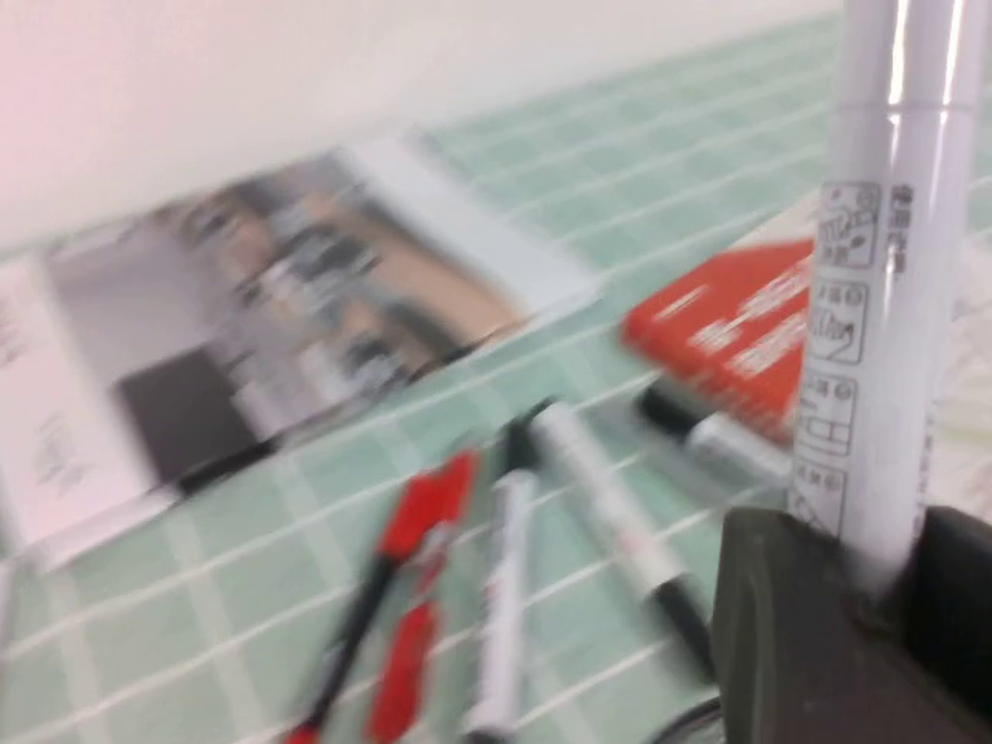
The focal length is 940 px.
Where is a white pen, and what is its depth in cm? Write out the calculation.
Pixel: (656, 574)
Edges: (611, 552), (649, 525)
Apparent size = √((649 − 611)² + (552 − 525)²) = 47 px
Real size ≈ 1.9 cm
Depth = focal length × real size ÷ apparent size = 940 × 1.9 ÷ 47 = 38.0 cm
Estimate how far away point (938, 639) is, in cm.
9.9
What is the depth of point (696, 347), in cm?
44.1
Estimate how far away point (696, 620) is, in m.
0.338
